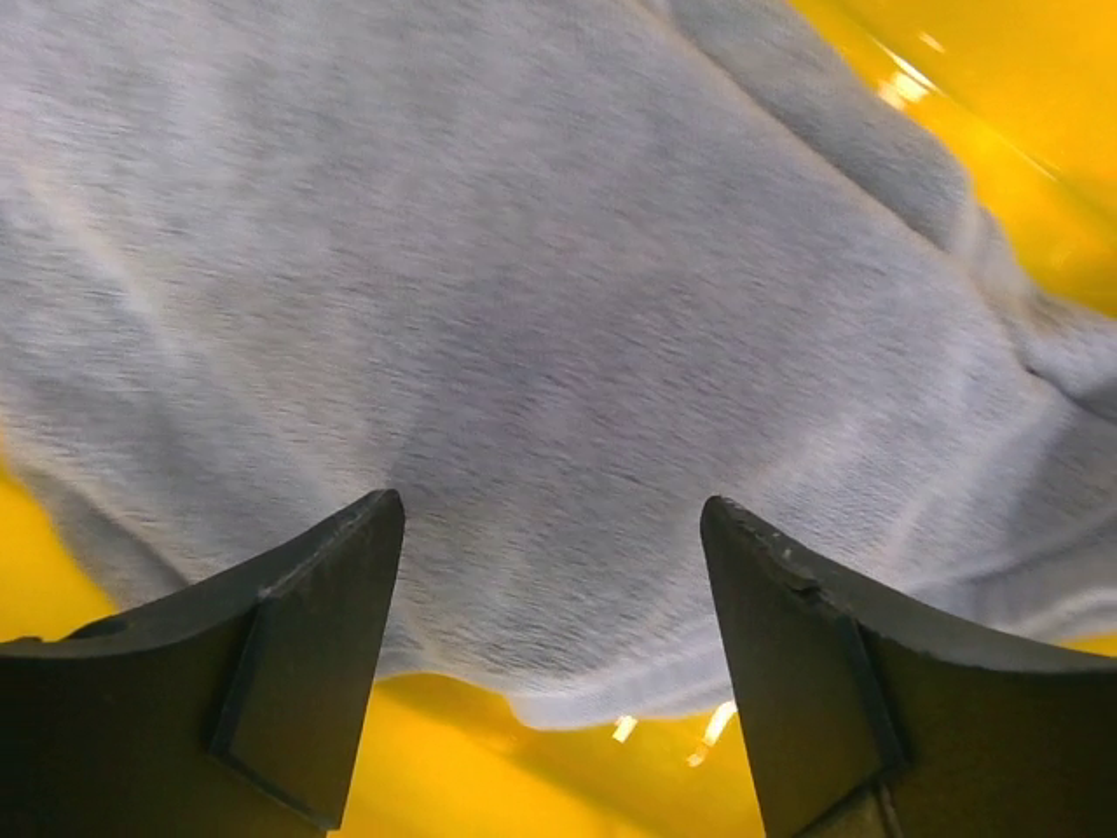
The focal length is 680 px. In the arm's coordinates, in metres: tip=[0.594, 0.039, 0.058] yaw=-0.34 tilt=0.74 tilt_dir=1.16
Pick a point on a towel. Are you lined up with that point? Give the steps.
Towel: at (564, 271)
Spot straight below the gripper: (550, 504)
Offset right in the image ≈ 0.003 m
Offset up in the image ≈ 0.052 m
Image right, in the arm's axes = (cos(yaw), sin(yaw)) = (cos(-0.34), sin(-0.34)) = (0.943, -0.333)
Image up, in the arm's axes = (-sin(yaw), cos(yaw)) = (0.333, 0.943)
Move = offset right × image right + offset up × image up = 0.003 × (0.943, -0.333) + 0.052 × (0.333, 0.943) = (0.020, 0.048) m
Target = tip + move = (0.594, 0.039) + (0.020, 0.048) = (0.614, 0.087) m
Distance to move = √(0.020² + 0.048²) = 0.052 m
Lined up (within 0.02 m)? 0.052 ≥ 0.02, so no
